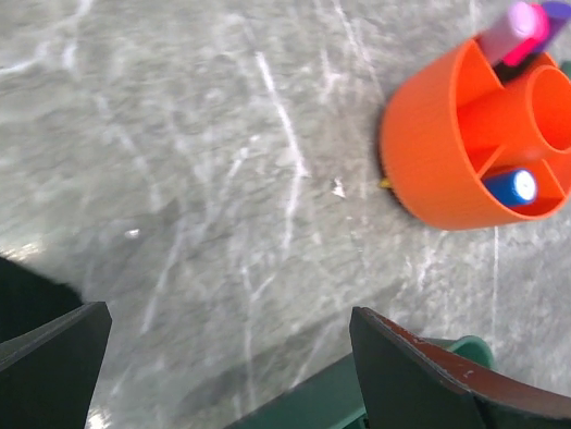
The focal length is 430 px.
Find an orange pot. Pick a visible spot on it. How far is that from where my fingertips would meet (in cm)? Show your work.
Where the fingertips would meet: pixel (228, 314), depth ~ 14.9 cm
Orange pot: pixel (533, 120), depth ~ 28.6 cm
Forward = object depth - fingertip depth = 28.6 - 14.9 = 13.7 cm
Right of the fingertips ~ 20.1 cm
Down from the fingertips ~ -11.5 cm
Straight-line distance = sqrt(forward**2 + right**2 + down**2) = sqrt(13.7**2 + 20.1**2 + (-11.5)**2) = 26.9 cm
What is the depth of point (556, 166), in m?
0.357
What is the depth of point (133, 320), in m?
0.286
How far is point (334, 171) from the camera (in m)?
0.360
